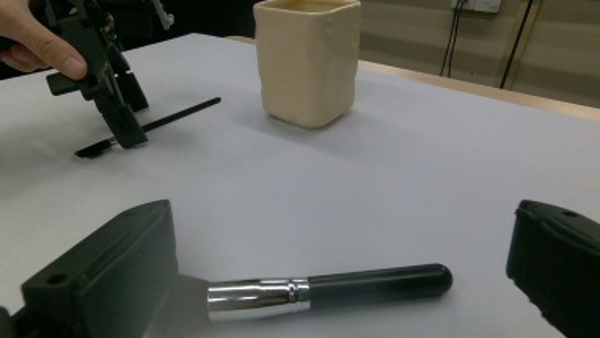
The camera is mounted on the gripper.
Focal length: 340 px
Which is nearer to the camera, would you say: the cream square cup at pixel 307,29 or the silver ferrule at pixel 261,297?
silver ferrule
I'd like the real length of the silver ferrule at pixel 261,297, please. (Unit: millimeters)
51
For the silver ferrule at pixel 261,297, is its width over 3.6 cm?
nope
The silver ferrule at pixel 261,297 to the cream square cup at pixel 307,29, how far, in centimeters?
21.6
